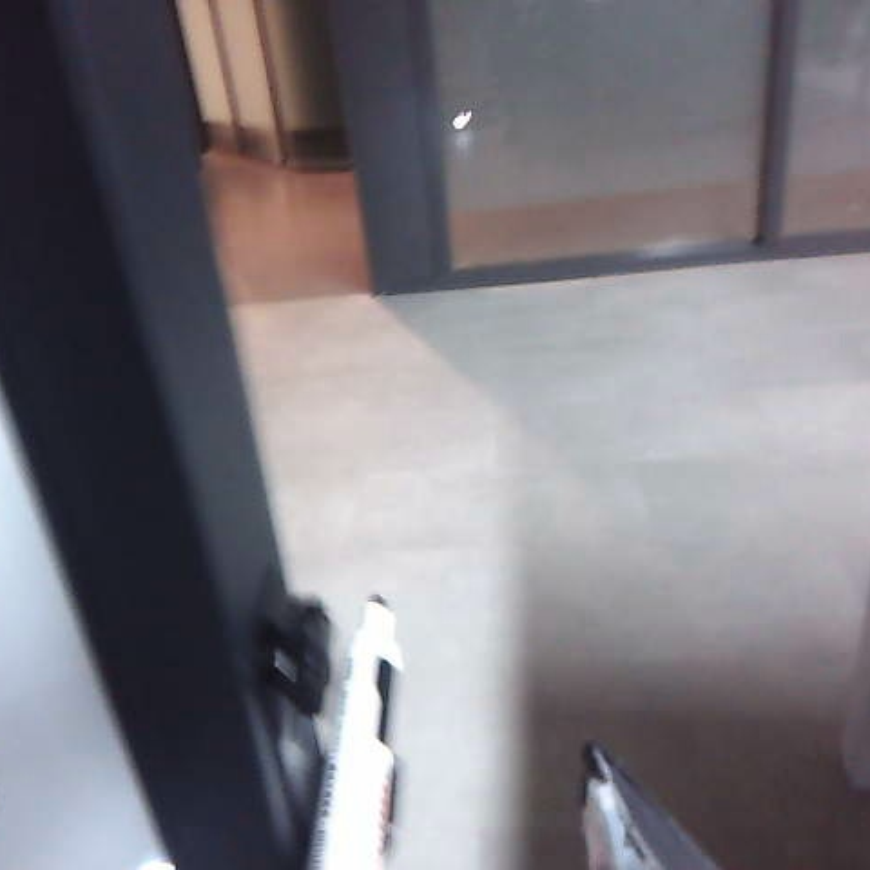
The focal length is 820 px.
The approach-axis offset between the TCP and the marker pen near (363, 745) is 3 inches.
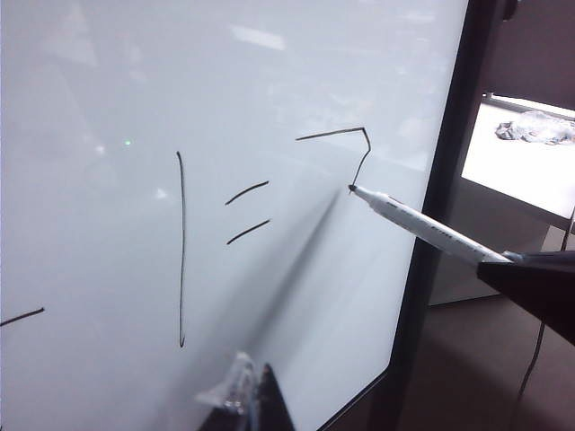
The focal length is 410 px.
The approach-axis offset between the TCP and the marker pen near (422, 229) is 7 inches.
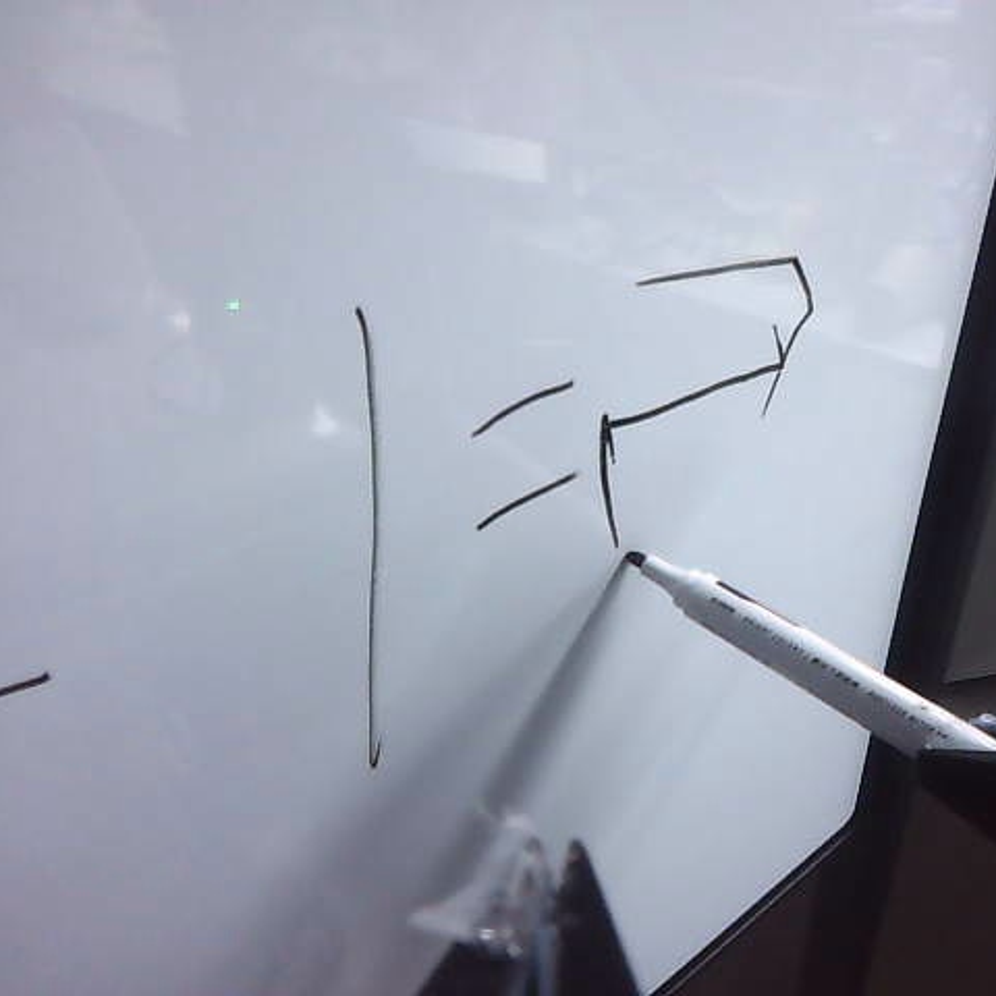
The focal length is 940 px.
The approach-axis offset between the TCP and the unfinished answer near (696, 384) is 8 inches.
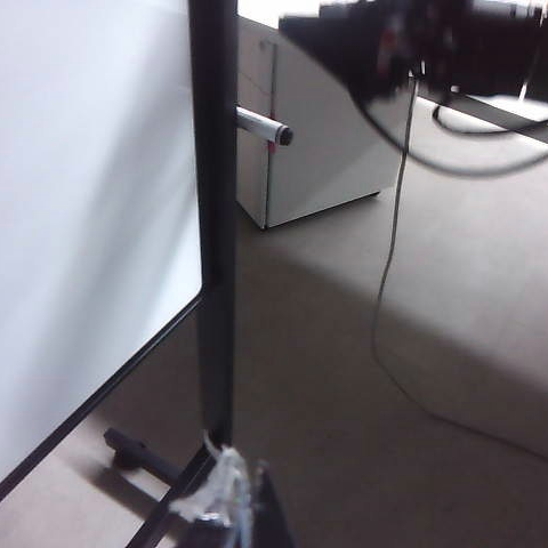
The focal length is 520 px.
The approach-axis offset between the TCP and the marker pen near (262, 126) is 15 inches.
